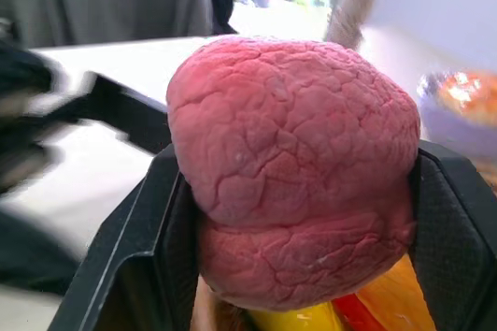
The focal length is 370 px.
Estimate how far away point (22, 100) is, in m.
0.140
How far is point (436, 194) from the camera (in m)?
0.072
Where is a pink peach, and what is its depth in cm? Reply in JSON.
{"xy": [291, 169], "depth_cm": 6.8}
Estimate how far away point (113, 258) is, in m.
0.058
